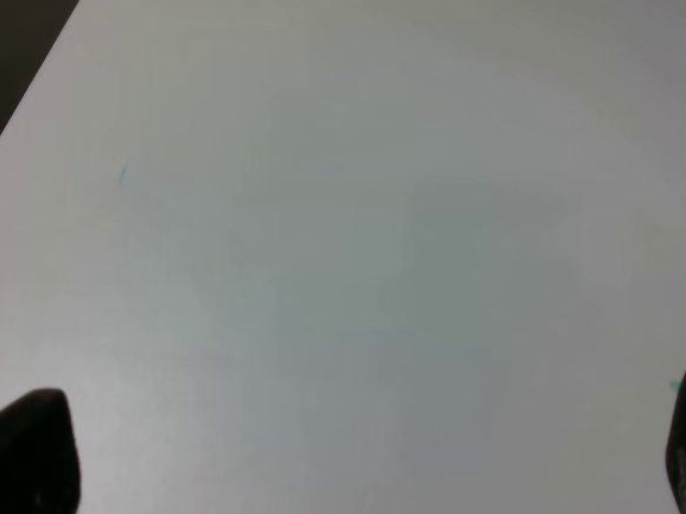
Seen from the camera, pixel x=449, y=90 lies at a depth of 51.1 centimetres.
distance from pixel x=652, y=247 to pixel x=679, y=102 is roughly 14.0 centimetres
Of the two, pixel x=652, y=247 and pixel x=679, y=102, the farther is pixel x=679, y=102.
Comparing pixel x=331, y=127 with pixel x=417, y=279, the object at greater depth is pixel x=331, y=127.
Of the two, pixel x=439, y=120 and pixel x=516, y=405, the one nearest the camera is pixel x=516, y=405.
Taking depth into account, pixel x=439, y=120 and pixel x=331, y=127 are 7.5 centimetres apart.
